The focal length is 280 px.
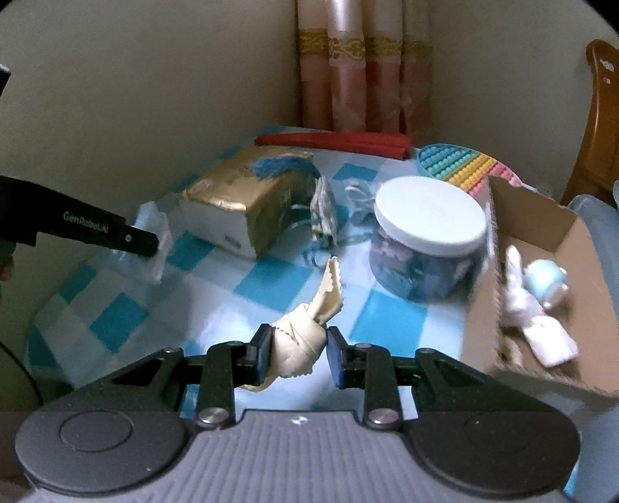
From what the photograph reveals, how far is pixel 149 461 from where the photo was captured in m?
0.038

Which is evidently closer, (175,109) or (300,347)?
(300,347)

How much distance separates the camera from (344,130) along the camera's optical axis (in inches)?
22.73

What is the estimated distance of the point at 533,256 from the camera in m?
0.257

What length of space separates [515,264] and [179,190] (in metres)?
0.435

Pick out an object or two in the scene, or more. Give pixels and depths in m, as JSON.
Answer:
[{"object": "box", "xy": [542, 231], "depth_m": 0.251}, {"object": "tabletop", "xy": [270, 282], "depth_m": 0.263}, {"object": "cloth", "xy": [305, 332], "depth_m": 0.136}, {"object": "white toy", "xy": [533, 309], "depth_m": 0.173}]

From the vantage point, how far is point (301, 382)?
193 mm

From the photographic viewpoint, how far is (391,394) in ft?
0.215

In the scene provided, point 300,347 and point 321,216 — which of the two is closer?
point 300,347

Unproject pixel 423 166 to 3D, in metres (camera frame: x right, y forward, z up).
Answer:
(0.190, 0.397, 0.153)

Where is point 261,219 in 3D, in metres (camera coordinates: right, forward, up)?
(-0.036, 0.266, 0.043)

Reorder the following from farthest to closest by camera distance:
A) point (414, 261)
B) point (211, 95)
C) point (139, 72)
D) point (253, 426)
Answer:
point (211, 95), point (139, 72), point (414, 261), point (253, 426)

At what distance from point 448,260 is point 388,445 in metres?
0.183

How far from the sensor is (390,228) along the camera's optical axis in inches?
8.24

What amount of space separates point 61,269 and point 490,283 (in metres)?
0.443

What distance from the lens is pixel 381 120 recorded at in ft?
1.996

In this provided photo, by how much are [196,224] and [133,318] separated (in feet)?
0.387

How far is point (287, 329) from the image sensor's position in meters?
0.138
